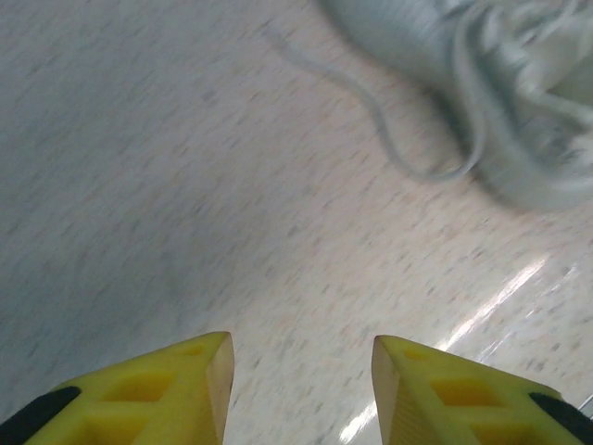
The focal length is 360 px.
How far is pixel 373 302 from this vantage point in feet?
0.72

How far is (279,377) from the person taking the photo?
0.21 m

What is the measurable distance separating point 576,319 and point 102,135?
1.052 feet

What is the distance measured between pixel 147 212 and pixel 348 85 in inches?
6.03

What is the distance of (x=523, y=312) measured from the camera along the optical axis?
0.22 m

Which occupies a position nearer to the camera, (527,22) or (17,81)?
(527,22)

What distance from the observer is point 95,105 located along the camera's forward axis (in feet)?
0.75

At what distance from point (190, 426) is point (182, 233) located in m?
0.17

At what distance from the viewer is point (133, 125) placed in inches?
9.02

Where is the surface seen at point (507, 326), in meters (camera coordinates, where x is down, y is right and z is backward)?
(0.065, 0.131, -0.222)

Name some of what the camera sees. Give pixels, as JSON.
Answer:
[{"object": "loose lace", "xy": [385, 141]}]

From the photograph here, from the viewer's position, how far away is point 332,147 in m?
0.23

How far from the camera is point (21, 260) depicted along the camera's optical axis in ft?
0.70

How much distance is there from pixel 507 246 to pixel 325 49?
17.5cm

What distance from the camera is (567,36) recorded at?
0.18 m

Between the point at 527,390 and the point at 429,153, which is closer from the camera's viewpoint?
the point at 527,390

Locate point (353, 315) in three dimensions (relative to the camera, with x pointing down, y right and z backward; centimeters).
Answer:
(5.7, 3.5, -21.9)
